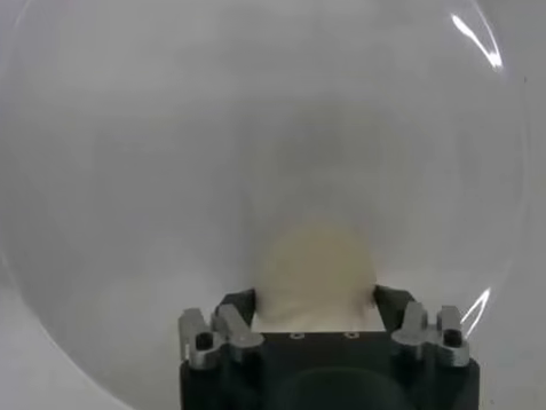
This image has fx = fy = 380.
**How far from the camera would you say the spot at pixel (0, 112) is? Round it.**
~7 inches.

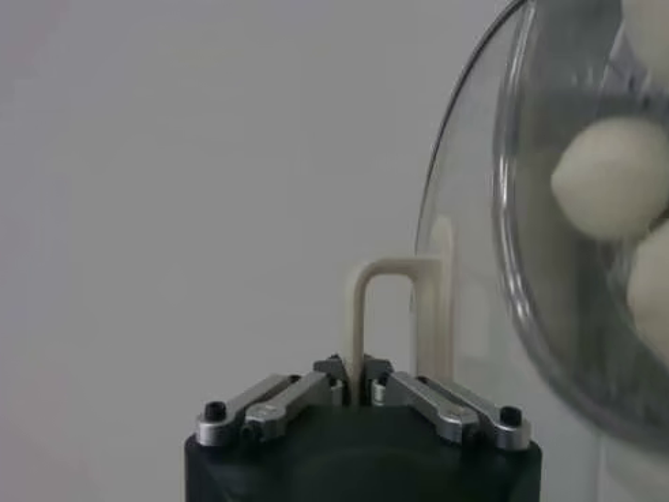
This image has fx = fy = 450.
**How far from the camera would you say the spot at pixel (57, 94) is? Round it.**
~20 inches.

